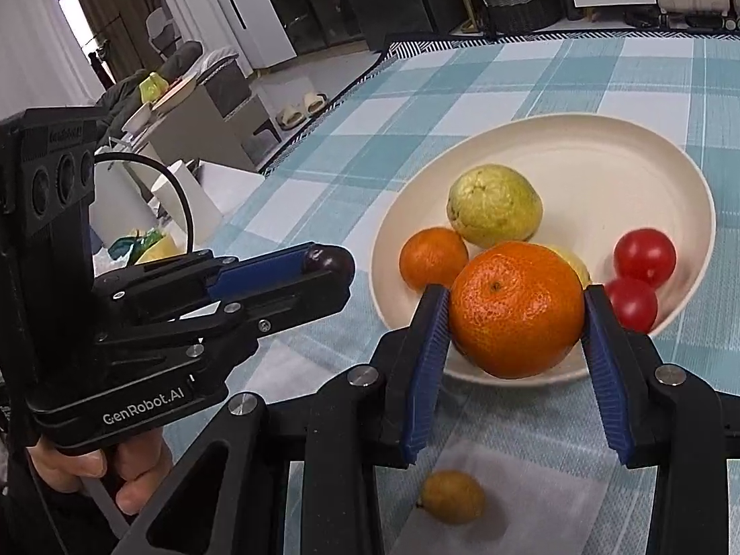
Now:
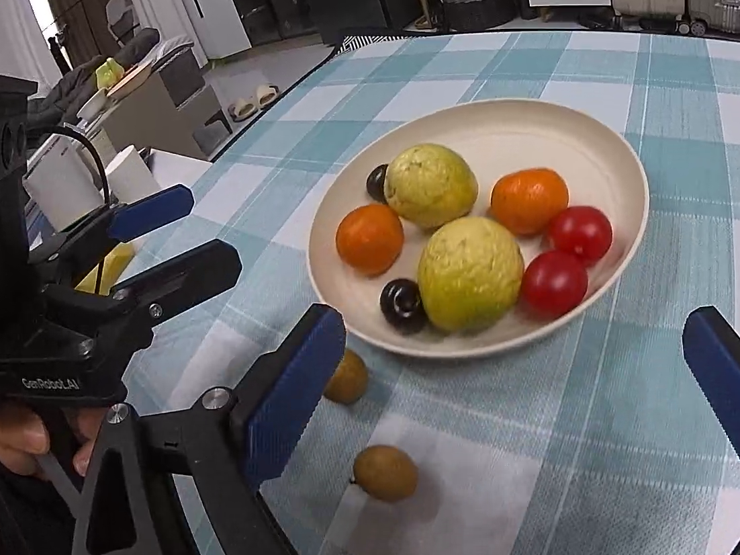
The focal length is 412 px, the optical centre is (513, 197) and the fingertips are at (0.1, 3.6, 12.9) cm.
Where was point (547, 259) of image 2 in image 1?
[618, 283]
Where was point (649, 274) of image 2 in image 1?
[714, 295]
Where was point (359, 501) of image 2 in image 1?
[424, 524]
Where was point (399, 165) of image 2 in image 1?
[462, 188]
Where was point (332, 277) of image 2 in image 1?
[395, 300]
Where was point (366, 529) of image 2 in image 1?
[432, 551]
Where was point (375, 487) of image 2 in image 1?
[441, 511]
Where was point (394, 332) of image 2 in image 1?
[460, 358]
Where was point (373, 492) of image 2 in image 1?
[439, 516]
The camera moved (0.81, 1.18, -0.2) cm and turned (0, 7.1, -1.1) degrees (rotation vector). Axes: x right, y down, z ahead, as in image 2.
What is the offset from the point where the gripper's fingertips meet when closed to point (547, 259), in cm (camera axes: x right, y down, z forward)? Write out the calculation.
Same point in image 1: (618, 283)
Lens distortion: too large to triangulate
Depth ≈ 17.6 cm
Right of the camera = (x − centre x) × depth ÷ focal length = (547 − 513) × 17.6 ÷ 412 = 1.5 cm
Down from the camera = (y − centre y) × depth ÷ focal length = (259 − 197) × 17.6 ÷ 412 = 2.6 cm
From the fingertips = (right, down, depth) − fingertips = (1.5, 2.6, 17.6) − (0.1, 3.6, 12.9) = (1.4, -1.0, 4.7) cm
Between the fingers? no
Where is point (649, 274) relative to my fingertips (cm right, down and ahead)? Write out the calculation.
Same point in image 1: (714, 295)
Lens distortion: too large to triangulate
Depth ≈ 20.0 cm
Right of the camera ≈ 6.9 cm
Down from the camera ≈ 3.9 cm
From the fingertips = (right, down, depth) − fingertips = (6.9, 3.9, 20.0) − (0.1, 3.6, 12.9) = (6.8, 0.3, 7.1) cm
Between the fingers? no
